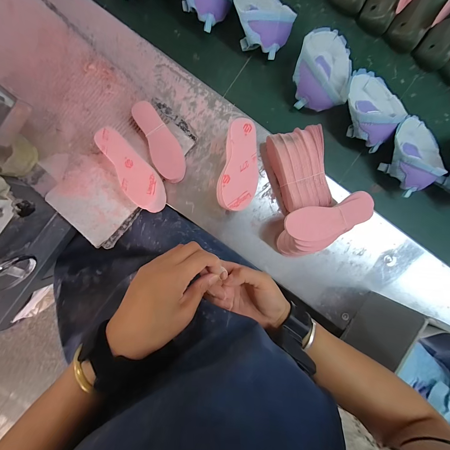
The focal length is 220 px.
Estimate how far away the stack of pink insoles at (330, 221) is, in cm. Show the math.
Endpoints: (276, 240), (373, 211)
Physical span ≈ 19.2 cm
Apparent span = sqrt((373 - 276)^2 + (240 - 211)^2) = 101 px
Distance = focal length * physical span / apparent span = 220 * 19.2 / 101 = 41.8 cm
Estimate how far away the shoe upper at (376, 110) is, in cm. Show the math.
Endpoints: (352, 73), (406, 117)
Physical span ≈ 13.5 cm
Apparent span = sqrt((406 - 352)^2 + (117 - 73)^2) = 70 px
Distance = focal length * physical span / apparent span = 220 * 13.5 / 70 = 42.4 cm
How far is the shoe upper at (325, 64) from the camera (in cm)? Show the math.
Endpoints: (321, 27), (321, 111)
Physical span ≈ 16.3 cm
Apparent span = 111 - 27 = 84 px
Distance = focal length * physical span / apparent span = 220 * 16.3 / 84 = 42.7 cm
